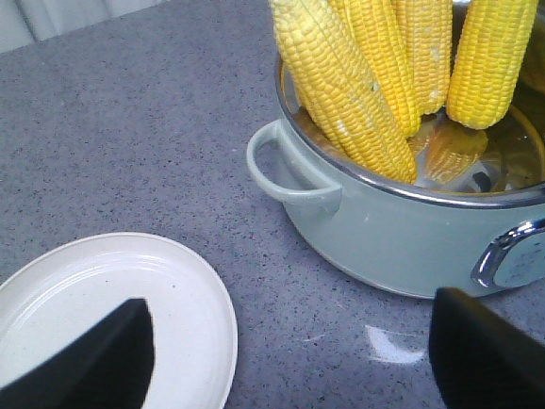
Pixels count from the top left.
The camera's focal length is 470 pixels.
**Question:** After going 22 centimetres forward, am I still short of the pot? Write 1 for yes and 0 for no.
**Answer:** 0

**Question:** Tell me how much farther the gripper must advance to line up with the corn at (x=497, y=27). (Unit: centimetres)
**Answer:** ~26.3 centimetres.

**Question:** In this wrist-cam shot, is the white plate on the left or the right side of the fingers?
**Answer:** Left.

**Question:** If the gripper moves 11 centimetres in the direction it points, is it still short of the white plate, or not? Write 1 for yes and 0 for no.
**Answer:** 1

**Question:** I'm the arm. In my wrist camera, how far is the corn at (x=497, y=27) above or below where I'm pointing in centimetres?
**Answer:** 6.7 centimetres up.

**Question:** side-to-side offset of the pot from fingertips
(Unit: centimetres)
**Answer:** 7.5 centimetres right.

